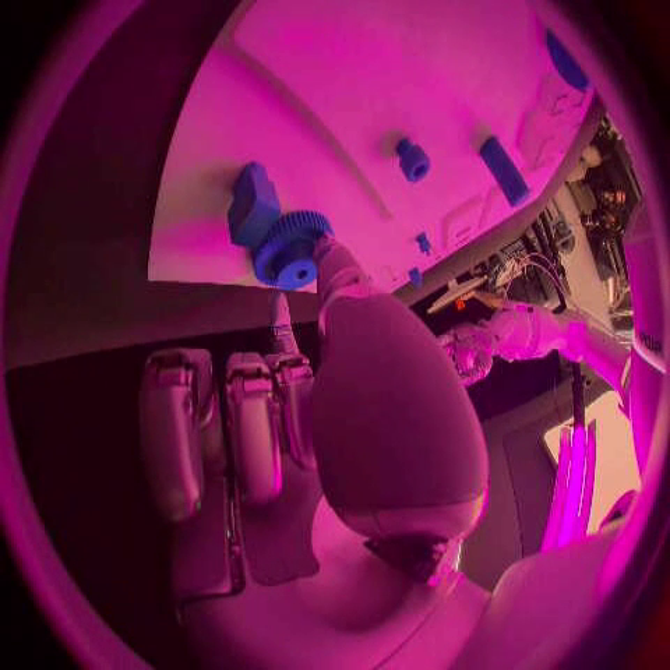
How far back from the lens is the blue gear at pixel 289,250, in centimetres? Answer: 10.6 centimeters
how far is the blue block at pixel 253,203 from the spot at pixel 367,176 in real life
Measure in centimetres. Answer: 6.1 centimeters
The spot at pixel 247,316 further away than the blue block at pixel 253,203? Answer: Yep
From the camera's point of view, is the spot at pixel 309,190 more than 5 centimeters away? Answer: Yep
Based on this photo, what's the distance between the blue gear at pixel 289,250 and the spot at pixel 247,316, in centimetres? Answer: 13.3 centimeters
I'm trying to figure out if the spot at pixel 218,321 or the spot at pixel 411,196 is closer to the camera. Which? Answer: The spot at pixel 411,196
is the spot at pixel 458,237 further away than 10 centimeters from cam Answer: Yep
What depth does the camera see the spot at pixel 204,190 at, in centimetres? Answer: 6.3 centimeters
